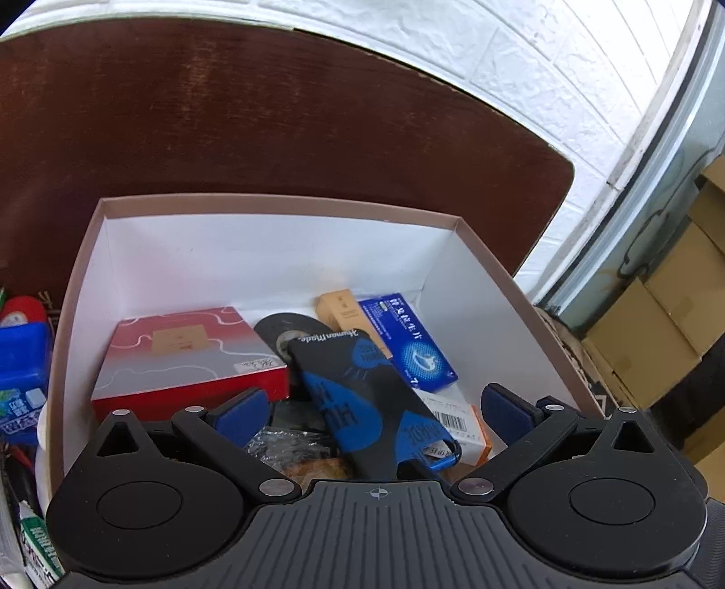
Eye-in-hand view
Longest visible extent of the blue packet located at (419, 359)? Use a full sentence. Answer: The maximum extent of the blue packet located at (419, 359) is roughly 11 cm.
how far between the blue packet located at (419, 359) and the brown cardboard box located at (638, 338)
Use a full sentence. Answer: The real-world distance between the blue packet located at (419, 359) and the brown cardboard box located at (638, 338) is approximately 97 cm.
